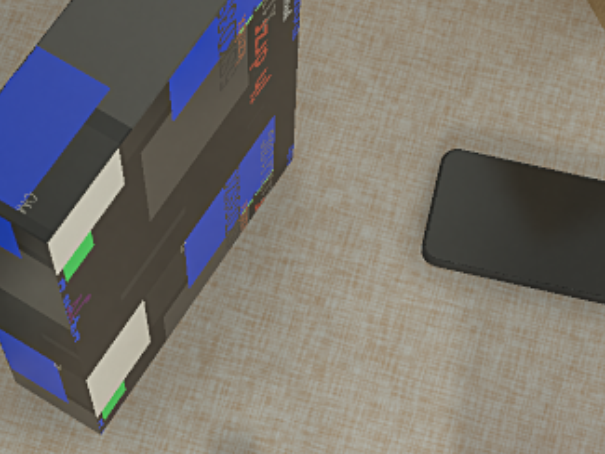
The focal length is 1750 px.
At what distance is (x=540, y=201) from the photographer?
0.989 meters

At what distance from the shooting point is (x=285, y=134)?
95.8 centimetres

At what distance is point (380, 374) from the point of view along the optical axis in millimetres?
954

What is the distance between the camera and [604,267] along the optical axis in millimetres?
974

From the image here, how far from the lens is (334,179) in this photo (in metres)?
1.000

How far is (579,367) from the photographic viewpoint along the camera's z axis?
0.959m

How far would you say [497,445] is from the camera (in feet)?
3.084

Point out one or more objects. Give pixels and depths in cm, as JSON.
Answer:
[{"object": "box", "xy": [136, 136], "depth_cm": 72.6}, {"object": "phone", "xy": [563, 233], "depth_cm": 98.1}]
